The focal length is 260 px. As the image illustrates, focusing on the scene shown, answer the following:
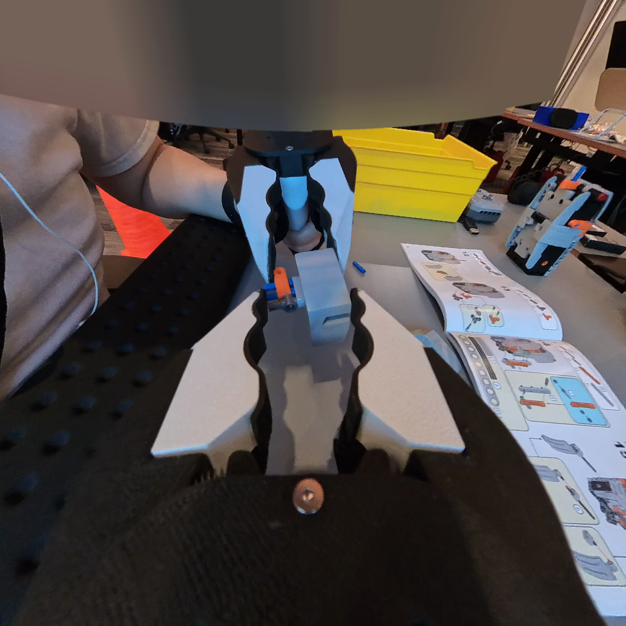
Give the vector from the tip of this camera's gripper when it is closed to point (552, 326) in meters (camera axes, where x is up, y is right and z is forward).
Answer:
(-0.028, 0.250, 0.119)

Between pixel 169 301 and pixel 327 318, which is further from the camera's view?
pixel 169 301

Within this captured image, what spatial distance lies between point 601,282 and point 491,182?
390.8cm

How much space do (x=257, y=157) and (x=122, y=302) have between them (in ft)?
0.538

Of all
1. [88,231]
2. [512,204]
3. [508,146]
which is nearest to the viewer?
[88,231]

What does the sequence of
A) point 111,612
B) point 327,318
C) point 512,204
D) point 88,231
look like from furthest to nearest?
point 512,204 → point 88,231 → point 327,318 → point 111,612

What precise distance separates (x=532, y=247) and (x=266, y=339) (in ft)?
1.222

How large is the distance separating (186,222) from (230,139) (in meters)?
4.071

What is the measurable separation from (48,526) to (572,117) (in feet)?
10.243

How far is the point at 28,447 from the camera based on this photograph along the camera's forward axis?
5.50 inches

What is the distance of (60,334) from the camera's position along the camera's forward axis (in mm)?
208

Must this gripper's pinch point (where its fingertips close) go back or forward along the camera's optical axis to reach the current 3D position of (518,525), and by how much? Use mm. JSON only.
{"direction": "back", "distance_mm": 104}

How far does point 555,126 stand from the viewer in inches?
77.92

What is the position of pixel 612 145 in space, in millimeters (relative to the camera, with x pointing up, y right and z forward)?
(969, 1732, 1521)

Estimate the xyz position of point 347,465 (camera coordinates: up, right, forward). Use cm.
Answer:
(-9.7, 2.2, 16.8)

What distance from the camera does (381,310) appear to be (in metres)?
0.112

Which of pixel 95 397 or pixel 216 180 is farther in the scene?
pixel 216 180

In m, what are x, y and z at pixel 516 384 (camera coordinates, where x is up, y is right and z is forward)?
(-0.060, 0.169, 0.218)

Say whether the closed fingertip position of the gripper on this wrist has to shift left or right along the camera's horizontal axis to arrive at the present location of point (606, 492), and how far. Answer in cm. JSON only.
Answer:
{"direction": "right", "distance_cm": 19.2}

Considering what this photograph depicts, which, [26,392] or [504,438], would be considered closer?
[504,438]

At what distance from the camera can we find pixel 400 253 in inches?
14.88

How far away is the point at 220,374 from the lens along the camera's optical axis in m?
0.082

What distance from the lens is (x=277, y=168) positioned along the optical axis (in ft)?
0.688

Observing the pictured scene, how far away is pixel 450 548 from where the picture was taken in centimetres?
4.4

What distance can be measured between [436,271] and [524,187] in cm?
42.3

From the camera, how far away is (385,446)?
6.7cm

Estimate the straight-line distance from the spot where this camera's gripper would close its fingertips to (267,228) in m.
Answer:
0.050
